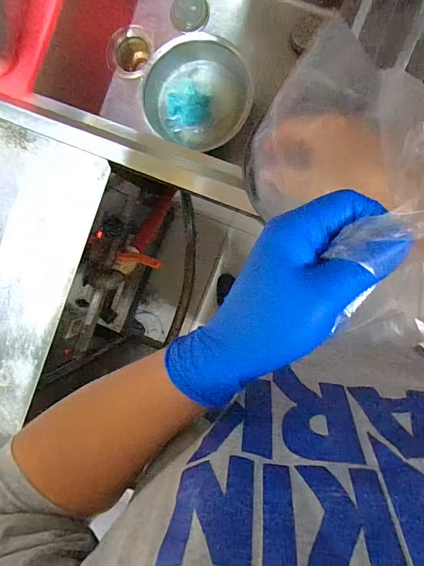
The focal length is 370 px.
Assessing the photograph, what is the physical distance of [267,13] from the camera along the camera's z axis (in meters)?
0.781

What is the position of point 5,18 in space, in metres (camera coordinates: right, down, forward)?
(-0.336, -0.430, 0.608)

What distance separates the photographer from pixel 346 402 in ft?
0.811

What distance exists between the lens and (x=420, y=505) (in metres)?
0.165

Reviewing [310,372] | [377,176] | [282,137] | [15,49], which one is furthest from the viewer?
[15,49]

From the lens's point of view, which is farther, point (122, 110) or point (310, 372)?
point (122, 110)

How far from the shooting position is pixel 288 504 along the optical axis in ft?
0.584

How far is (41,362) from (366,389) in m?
0.552

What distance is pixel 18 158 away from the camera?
2.057 ft

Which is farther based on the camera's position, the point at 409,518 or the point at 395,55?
the point at 395,55

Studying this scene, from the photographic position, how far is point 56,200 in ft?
2.004

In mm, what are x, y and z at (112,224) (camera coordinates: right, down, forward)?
(-242, -144, 904)

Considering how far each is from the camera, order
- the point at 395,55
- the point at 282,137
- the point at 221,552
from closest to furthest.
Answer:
the point at 221,552 < the point at 282,137 < the point at 395,55

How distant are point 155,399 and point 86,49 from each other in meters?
1.071

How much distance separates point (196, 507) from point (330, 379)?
0.457 ft

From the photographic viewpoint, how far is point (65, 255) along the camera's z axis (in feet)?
2.008

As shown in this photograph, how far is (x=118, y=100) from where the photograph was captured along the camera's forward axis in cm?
85.7

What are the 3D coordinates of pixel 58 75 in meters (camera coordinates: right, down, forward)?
(-0.410, -0.553, 0.993)

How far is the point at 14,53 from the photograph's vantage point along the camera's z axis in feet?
2.026

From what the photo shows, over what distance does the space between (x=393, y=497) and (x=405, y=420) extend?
6.4 centimetres

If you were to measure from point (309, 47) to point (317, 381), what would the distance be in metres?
0.770

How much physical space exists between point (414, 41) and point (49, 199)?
615mm

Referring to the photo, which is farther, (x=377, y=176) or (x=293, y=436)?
(x=377, y=176)
